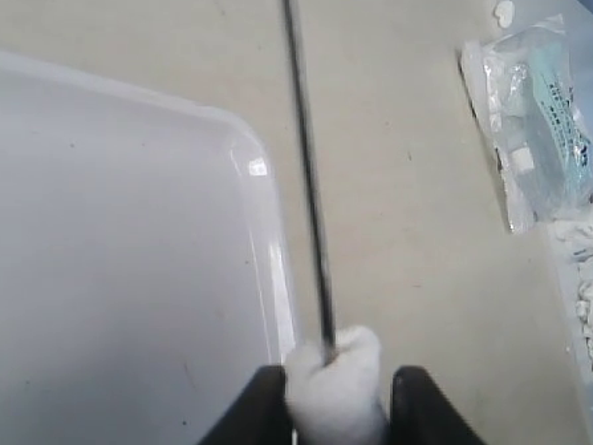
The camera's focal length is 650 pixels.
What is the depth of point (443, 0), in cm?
66.3
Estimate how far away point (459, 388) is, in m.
0.499
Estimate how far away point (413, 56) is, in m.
0.562
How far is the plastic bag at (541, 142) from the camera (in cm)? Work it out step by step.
Actual size ≈ 21.7 cm
Edges: (509, 37), (564, 216)
Size in pixels = √((564 − 509)² + (216 − 37)²) = 187 px
Depth = focal length × actual size / size in pixels = 650 × 21.7 / 187 = 75.4 cm
